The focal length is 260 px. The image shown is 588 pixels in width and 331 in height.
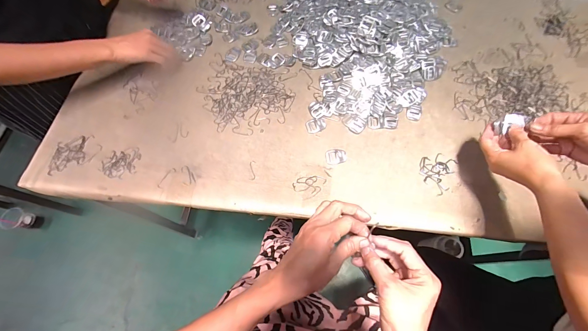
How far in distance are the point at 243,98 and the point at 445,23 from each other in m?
0.504

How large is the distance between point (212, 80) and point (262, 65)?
115 millimetres

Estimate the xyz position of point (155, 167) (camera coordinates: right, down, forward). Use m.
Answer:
(-0.264, 0.003, 0.497)

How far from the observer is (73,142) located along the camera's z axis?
516mm

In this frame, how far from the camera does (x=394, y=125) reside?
522mm

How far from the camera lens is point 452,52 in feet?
1.942

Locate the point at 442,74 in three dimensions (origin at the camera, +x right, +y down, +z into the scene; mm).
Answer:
(320, -197, 564)

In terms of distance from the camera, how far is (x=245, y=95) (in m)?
0.556

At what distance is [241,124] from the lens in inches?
20.86

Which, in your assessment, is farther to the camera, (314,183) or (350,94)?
(350,94)

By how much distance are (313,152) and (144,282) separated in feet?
3.578

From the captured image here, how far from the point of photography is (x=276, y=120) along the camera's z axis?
0.532 m

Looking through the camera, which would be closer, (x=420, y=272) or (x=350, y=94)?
(x=420, y=272)

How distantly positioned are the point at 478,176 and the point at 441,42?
326mm

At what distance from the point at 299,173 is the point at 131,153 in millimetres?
330

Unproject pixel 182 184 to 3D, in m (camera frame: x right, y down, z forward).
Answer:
(-0.205, 0.034, 0.479)

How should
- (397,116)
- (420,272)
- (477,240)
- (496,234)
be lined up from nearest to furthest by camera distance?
(420,272)
(496,234)
(397,116)
(477,240)

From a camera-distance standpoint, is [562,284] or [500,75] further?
[500,75]

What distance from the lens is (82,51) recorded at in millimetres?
465

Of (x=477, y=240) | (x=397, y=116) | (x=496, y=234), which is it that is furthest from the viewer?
(x=477, y=240)

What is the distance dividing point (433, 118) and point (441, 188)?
0.150 meters

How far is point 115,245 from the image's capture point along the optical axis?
120.5cm

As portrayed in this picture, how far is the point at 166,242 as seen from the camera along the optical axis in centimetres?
119.7
